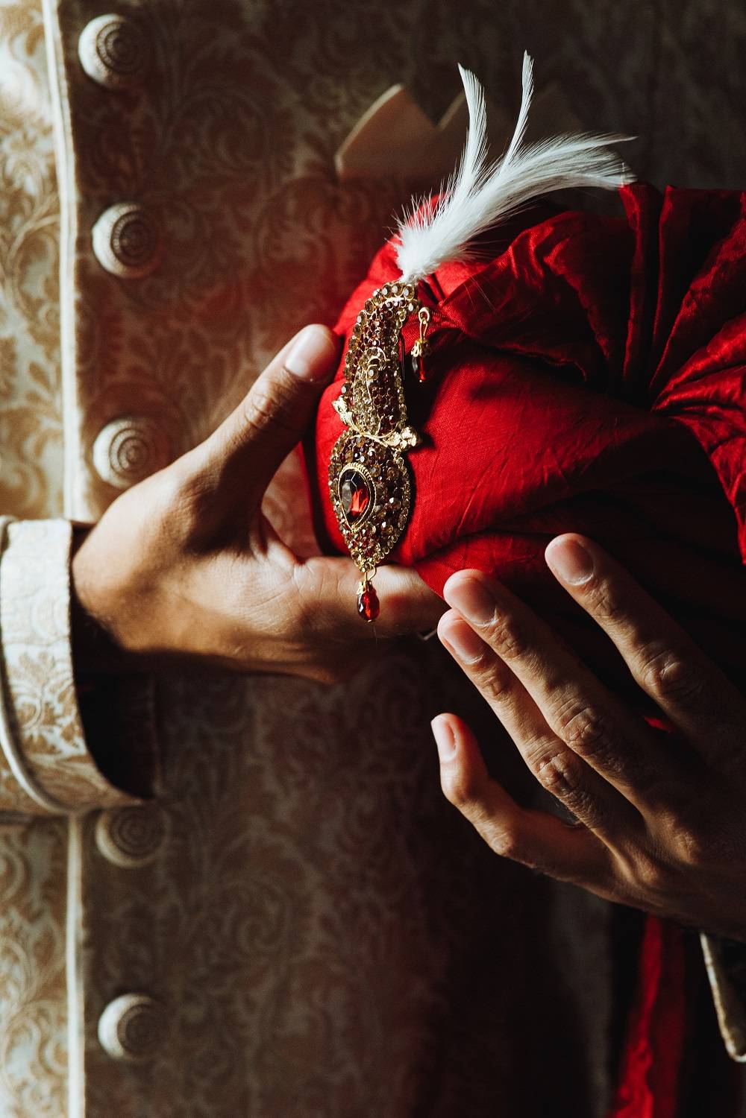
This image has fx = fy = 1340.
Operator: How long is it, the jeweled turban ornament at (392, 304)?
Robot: The physical length of the jeweled turban ornament at (392, 304) comes to roughly 7.9 in.
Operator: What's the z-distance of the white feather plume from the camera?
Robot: The camera is separated from the white feather plume by 18.0 in.
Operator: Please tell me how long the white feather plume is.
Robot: Along its longest axis, the white feather plume measures 3.5 in.
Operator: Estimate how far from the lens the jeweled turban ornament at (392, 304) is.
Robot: From the viewpoint of this photo, the jeweled turban ornament at (392, 304) is 18.4 in away.
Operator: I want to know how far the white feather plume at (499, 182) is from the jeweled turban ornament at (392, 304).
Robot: The distance from the white feather plume at (499, 182) to the jeweled turban ornament at (392, 304) is 2.2 in.
